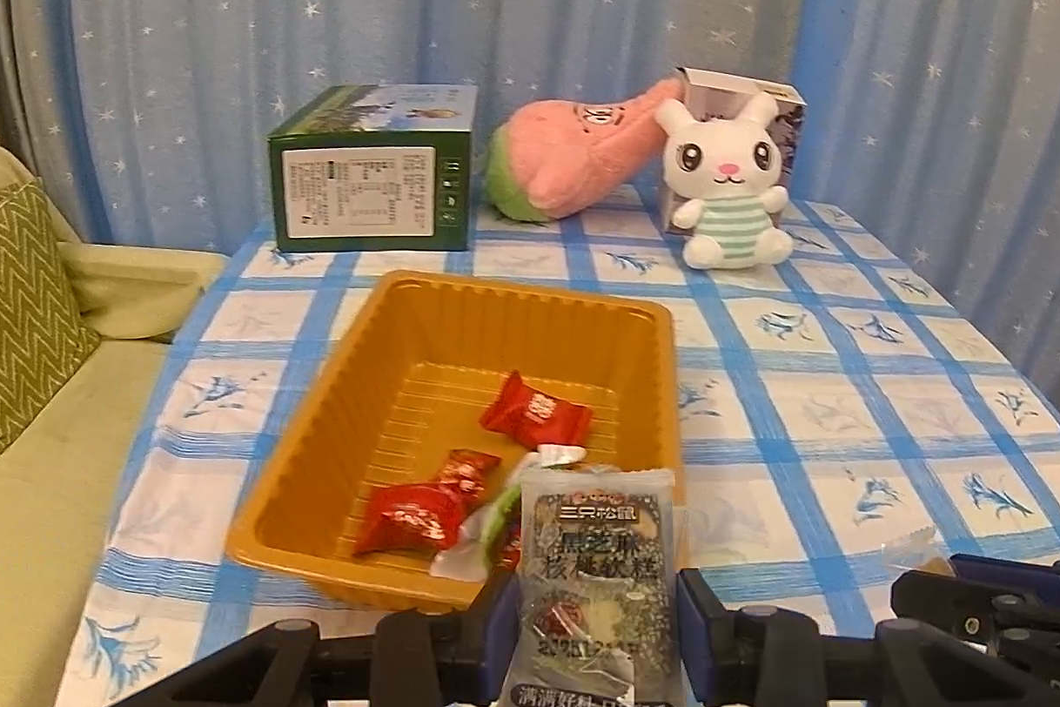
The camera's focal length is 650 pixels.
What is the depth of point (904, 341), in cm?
60.7
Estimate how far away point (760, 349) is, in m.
0.56
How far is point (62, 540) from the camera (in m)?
0.66
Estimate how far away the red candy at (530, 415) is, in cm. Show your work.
Real span ≈ 6.2 cm
Edge pixels: (498, 398), (582, 442)
Span in pixels = √((582 - 498)² + (442 - 398)²) = 95 px
Distance = focal length × real span / span in pixels = 650 × 6.2 / 95 = 42.4 cm
